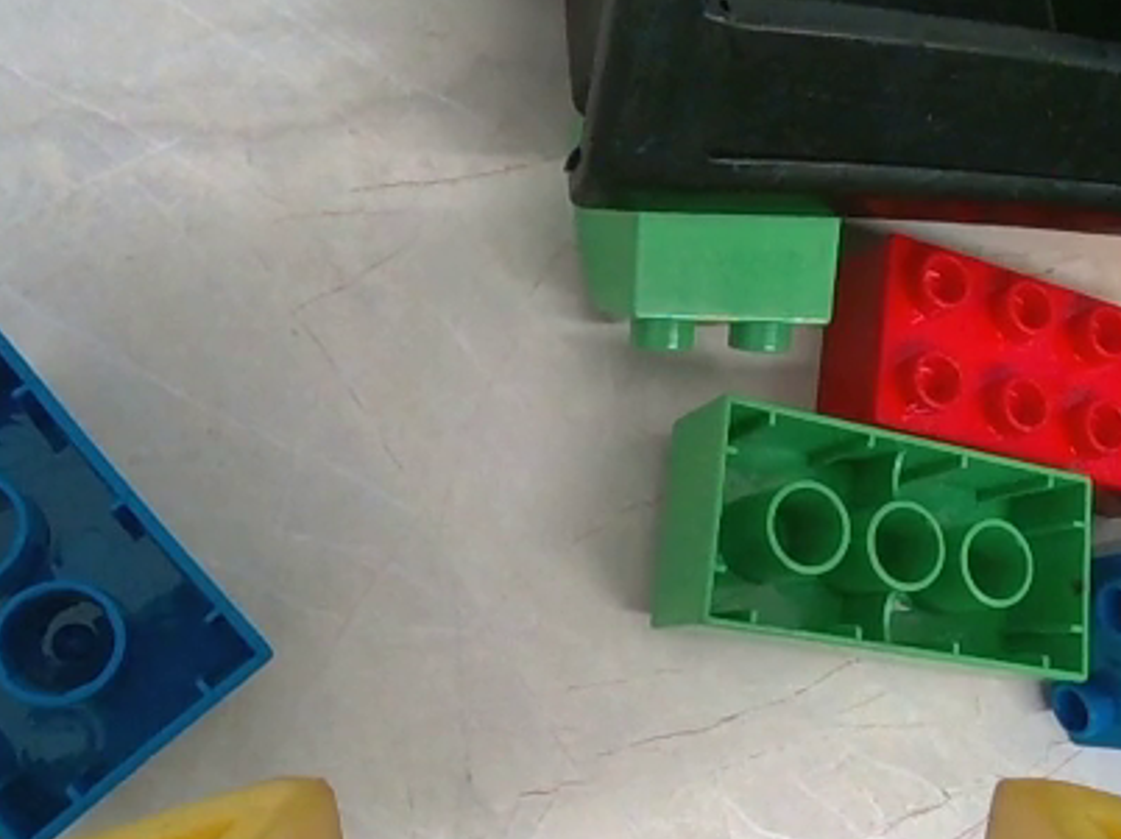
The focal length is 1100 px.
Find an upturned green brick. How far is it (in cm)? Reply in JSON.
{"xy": [882, 547], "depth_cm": 16.4}
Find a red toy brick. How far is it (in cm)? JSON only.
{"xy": [1022, 369], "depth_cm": 17.4}
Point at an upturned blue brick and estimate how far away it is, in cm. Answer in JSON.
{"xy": [1, 581], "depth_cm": 11.8}
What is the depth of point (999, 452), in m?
0.169
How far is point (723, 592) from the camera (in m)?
0.156
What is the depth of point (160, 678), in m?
0.127
